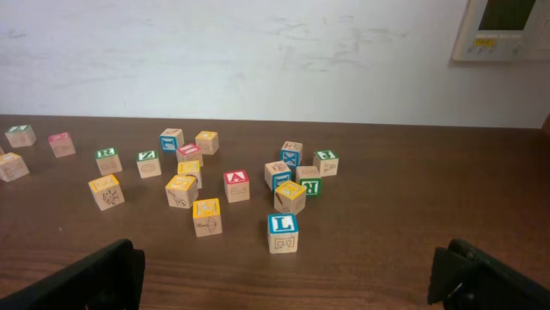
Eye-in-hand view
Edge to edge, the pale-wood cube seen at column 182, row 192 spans 4 centimetres.
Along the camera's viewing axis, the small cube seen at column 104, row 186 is 36 centimetres out.
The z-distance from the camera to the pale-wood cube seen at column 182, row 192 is 35 centimetres.
